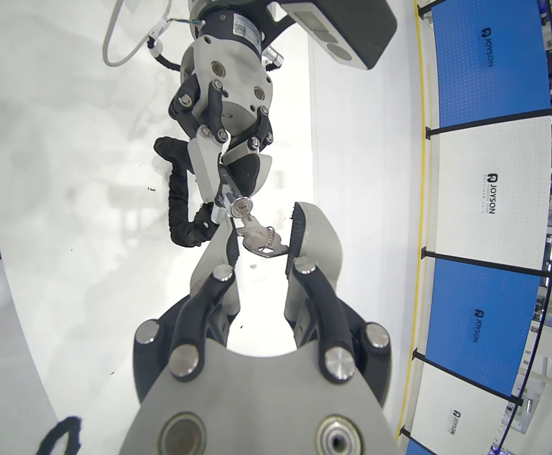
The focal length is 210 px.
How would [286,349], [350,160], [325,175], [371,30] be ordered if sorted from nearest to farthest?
[371,30] → [286,349] → [325,175] → [350,160]

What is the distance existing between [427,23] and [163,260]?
3.654 m

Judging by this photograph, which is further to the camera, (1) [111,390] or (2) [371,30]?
(1) [111,390]

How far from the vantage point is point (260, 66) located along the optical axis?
17.7 centimetres

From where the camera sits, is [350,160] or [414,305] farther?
[414,305]

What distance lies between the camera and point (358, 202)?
1.722 m

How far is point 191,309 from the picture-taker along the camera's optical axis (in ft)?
0.233

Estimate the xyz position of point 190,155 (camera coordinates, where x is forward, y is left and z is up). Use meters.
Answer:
(0.151, 0.065, 0.055)

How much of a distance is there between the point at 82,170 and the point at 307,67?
530mm

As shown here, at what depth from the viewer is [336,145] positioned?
4.898 ft

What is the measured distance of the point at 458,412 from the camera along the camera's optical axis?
2.516 m

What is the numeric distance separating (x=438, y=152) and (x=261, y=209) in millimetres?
3029

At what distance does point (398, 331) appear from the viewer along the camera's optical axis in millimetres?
2445

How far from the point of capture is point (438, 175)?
8.241 feet

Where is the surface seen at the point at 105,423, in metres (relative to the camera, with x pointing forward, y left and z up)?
(0.340, 0.313, -0.364)

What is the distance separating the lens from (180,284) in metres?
0.394

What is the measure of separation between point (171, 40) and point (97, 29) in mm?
113

